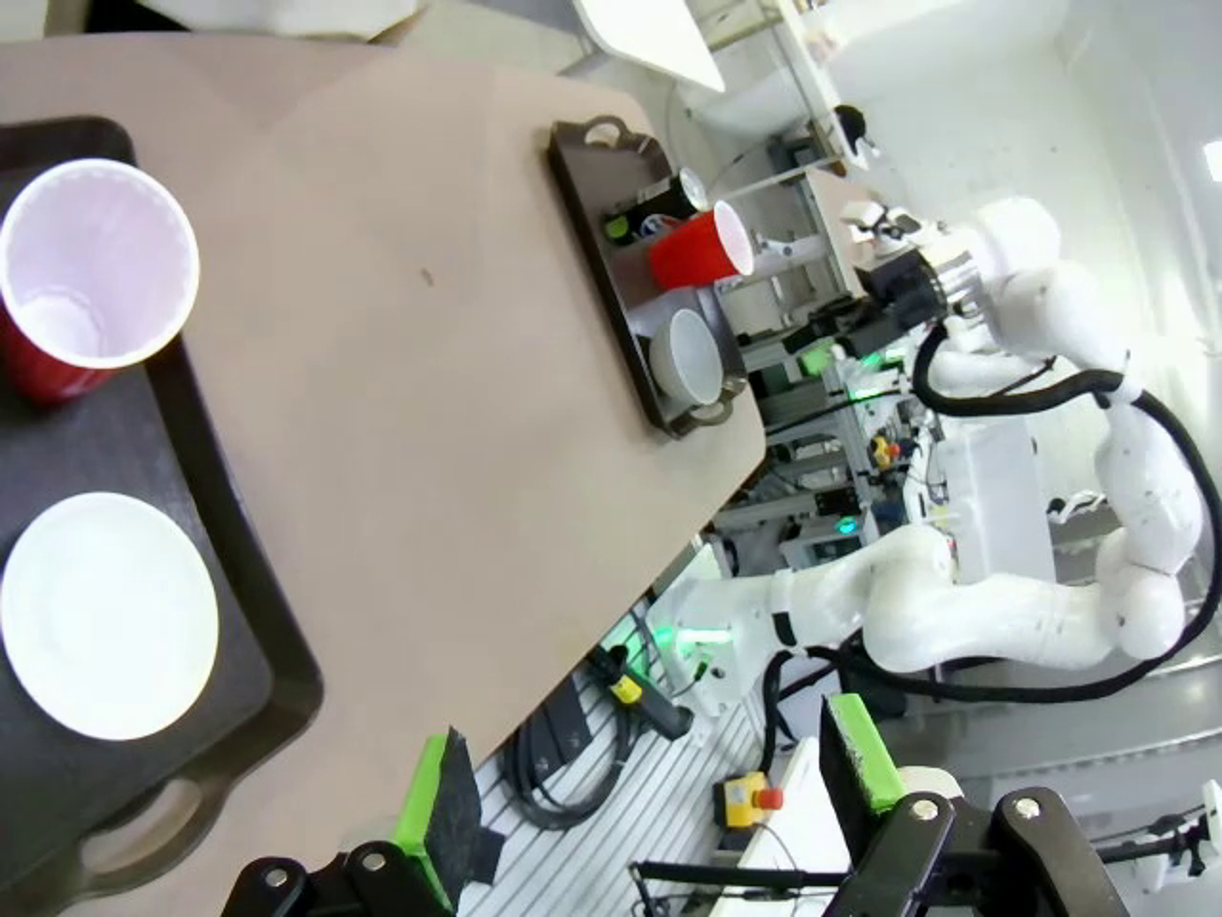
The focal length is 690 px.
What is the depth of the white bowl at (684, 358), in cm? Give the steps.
Real size ~ 11.5 cm
Edge pixels: (674, 315), (696, 404)
Size in the image = sqrt((696 - 674)**2 + (404 - 315)**2) = 92 px
Distance = focal length * real size / size in the image = 690 * 11.5 / 92 = 86.2 cm
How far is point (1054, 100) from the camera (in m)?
2.88
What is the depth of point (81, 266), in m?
0.29
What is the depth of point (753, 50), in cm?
305.5
